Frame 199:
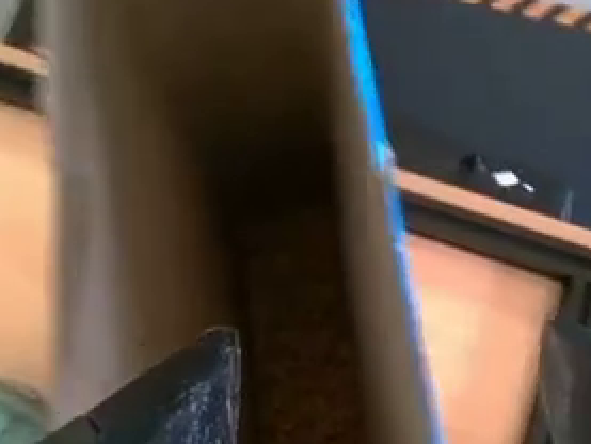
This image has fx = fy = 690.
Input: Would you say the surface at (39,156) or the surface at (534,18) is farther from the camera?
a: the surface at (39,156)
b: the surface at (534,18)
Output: b
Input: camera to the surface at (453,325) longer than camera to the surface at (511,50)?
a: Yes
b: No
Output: b
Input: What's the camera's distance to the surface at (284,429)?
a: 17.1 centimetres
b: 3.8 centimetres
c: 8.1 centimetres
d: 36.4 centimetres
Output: d
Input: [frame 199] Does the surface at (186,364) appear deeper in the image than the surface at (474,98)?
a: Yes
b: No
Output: b
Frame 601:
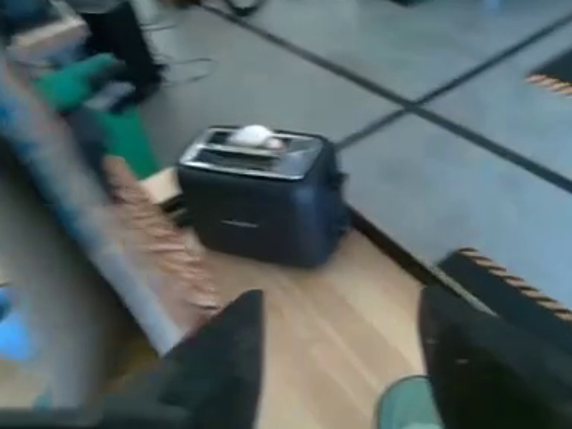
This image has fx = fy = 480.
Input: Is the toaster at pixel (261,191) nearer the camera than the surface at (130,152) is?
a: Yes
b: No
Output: a
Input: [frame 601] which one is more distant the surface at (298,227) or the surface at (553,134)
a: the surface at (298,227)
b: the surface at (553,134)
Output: b
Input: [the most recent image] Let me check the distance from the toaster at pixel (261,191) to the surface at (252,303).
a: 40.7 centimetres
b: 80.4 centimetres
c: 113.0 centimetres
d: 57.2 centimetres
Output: d
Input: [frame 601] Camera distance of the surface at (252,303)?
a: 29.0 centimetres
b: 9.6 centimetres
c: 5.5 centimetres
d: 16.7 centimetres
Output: b
